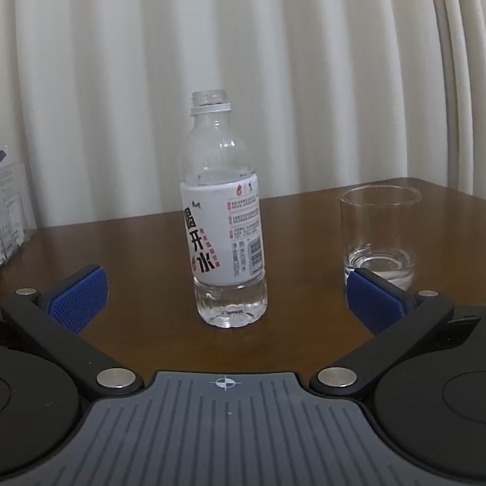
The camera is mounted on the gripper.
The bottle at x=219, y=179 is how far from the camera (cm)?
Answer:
25.1 cm.
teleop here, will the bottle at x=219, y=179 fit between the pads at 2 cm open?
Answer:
No.
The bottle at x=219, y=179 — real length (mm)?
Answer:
178 mm.
